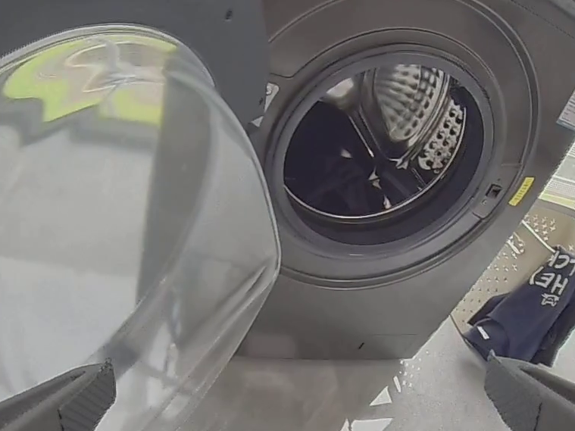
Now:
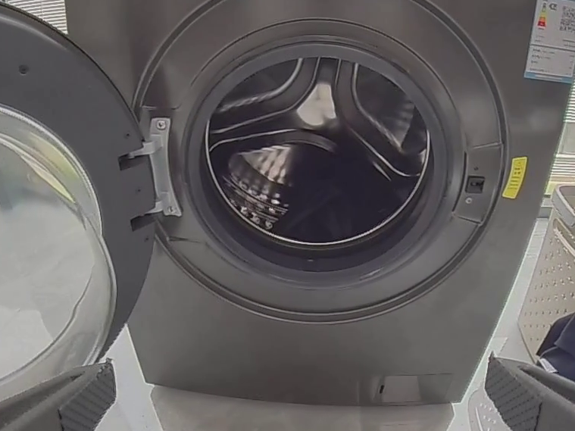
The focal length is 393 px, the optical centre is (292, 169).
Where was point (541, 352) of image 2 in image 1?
[474, 321]
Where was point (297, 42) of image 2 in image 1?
[423, 51]
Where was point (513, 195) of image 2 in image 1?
[515, 203]
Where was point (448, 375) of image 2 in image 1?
[411, 336]
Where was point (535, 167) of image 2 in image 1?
[536, 186]
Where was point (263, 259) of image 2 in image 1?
[310, 230]
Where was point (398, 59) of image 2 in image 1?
[486, 86]
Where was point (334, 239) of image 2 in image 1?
[354, 214]
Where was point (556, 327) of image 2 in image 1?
[491, 302]
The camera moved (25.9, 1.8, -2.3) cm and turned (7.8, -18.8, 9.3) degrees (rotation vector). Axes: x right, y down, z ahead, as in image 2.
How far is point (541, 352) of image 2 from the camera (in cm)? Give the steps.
Match in image 1: (474, 321)
Lens distortion: too large to triangulate
Depth ≈ 62.2 cm
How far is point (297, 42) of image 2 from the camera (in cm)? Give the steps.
Match in image 1: (423, 51)
Lens distortion: too large to triangulate
Depth ≈ 39.7 cm
